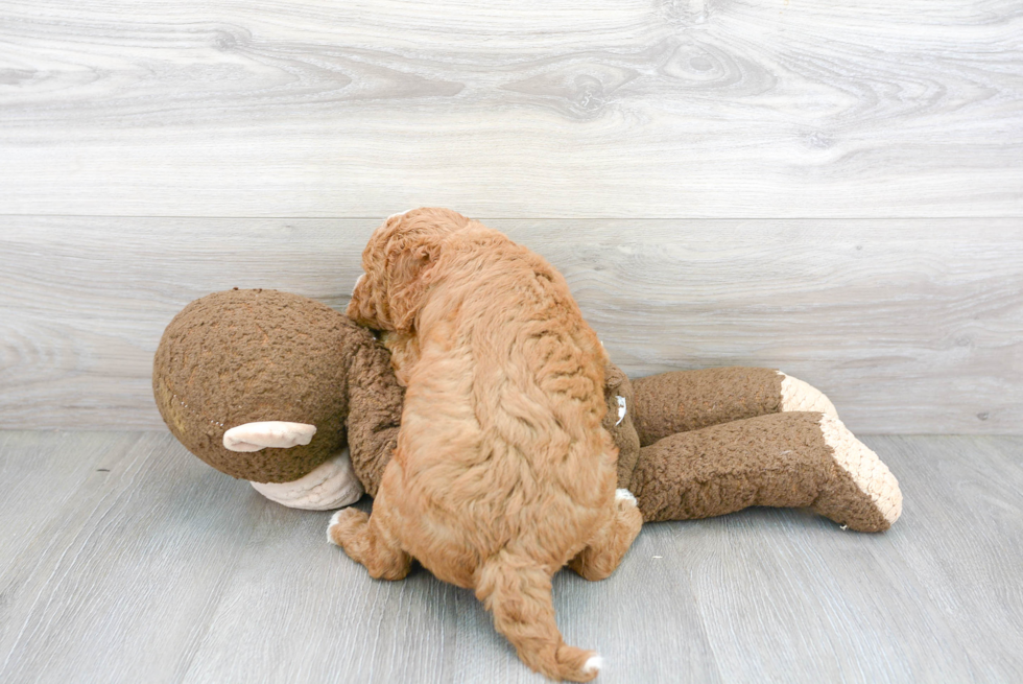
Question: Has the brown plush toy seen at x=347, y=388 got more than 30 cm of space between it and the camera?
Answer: yes

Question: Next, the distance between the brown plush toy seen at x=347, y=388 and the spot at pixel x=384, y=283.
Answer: approx. 8.5 cm

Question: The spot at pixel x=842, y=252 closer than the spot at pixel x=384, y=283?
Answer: no

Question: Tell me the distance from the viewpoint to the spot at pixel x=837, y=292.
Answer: approx. 74.0 cm

